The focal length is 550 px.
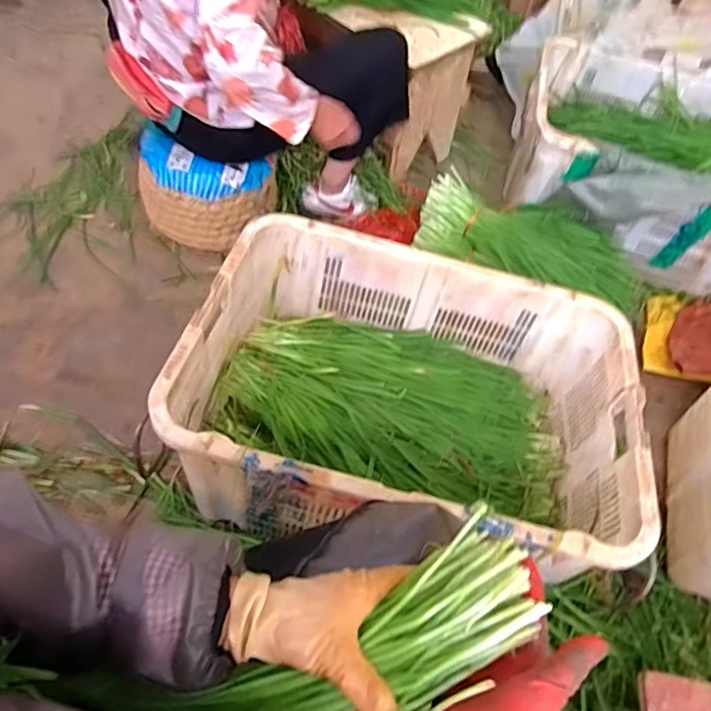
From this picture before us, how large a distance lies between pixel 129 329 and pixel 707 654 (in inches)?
50.92

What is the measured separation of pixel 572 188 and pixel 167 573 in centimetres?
123.4

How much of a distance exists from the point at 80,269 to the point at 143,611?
1.106 m

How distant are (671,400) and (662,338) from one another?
6.14 inches

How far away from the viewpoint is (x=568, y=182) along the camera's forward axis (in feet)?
4.245

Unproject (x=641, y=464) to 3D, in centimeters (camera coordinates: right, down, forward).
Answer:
(39.5, 15.1, 76.3)

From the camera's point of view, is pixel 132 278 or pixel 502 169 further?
pixel 502 169

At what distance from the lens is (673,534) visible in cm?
108.1

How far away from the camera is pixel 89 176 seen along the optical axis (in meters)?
1.403

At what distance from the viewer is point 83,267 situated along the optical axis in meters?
1.285

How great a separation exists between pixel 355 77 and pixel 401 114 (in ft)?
0.472

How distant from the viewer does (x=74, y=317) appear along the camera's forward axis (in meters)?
1.214

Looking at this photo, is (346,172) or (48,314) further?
(346,172)

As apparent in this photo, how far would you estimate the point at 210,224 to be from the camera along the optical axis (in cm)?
125.1

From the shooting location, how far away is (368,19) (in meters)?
1.292

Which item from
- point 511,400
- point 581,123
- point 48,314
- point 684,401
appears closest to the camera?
point 511,400

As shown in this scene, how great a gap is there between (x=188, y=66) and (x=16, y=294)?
0.623m

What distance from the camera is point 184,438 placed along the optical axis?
0.687 m

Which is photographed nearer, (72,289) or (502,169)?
(72,289)

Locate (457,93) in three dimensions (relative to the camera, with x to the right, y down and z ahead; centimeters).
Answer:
(28.2, -72.1, 152.3)

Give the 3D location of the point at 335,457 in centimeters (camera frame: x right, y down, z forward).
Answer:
(-3.3, 16.4, 89.2)

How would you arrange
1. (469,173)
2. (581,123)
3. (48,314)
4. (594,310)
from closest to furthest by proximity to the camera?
(594,310) → (48,314) → (581,123) → (469,173)

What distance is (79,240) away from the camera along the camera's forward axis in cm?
131.3
